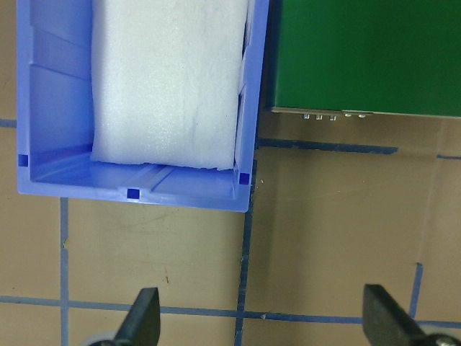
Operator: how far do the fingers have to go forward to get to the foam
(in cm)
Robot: 23.4
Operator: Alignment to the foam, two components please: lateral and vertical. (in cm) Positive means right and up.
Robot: [-8.7, 16.3]
